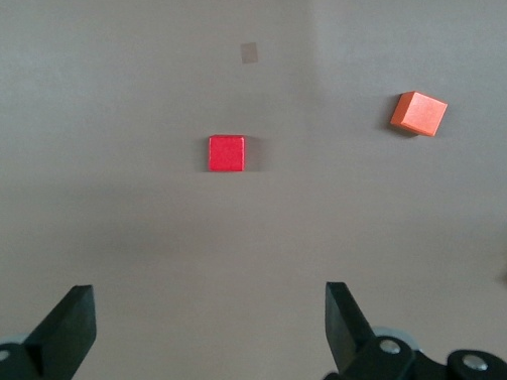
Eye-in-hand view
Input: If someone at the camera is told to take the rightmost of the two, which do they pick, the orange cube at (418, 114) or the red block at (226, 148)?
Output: the orange cube
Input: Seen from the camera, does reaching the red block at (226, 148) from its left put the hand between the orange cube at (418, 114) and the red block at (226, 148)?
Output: no
